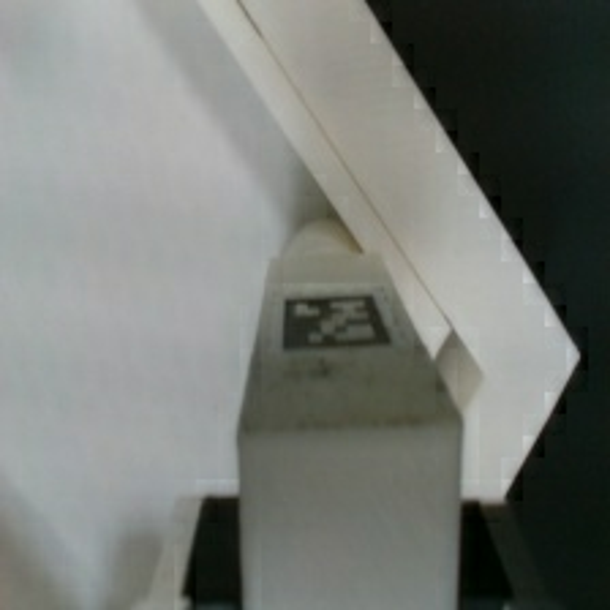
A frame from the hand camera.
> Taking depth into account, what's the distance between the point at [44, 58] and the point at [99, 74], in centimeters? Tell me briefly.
Measured point to point, the point at [44, 58] and the point at [99, 74] are 1.6 centimeters apart.
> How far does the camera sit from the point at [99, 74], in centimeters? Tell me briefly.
Looking through the camera, the point at [99, 74] is about 12.9 centimeters away.
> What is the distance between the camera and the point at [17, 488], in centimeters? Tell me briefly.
The depth of the point at [17, 488] is 15.1 centimeters.
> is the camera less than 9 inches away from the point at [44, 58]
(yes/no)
Yes.
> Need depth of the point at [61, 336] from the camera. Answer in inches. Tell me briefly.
The estimated depth of the point at [61, 336] from the camera is 5.6 inches.
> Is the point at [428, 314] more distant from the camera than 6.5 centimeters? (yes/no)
Yes.
